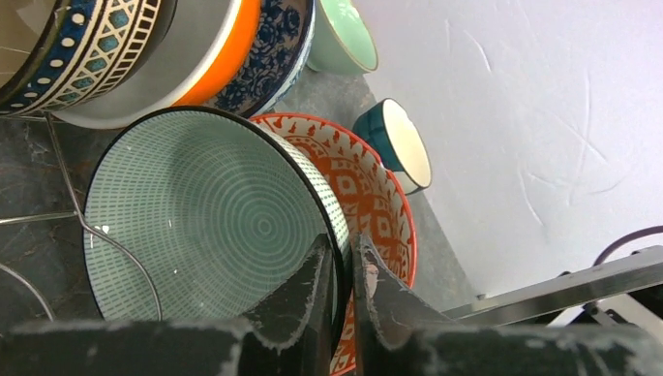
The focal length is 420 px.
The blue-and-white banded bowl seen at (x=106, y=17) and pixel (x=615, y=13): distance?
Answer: 60 cm
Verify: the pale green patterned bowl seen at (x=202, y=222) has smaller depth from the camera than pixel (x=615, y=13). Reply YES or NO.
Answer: YES
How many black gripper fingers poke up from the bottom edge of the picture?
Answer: There are two black gripper fingers.
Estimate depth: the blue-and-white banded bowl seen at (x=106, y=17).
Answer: 13 cm
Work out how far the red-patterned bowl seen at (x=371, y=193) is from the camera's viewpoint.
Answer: 18 cm
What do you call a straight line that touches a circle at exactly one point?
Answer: A tangent
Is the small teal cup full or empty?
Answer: It looks empty
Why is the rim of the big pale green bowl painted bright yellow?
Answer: The rim of that bowl is dark, nearly black, not yellow.
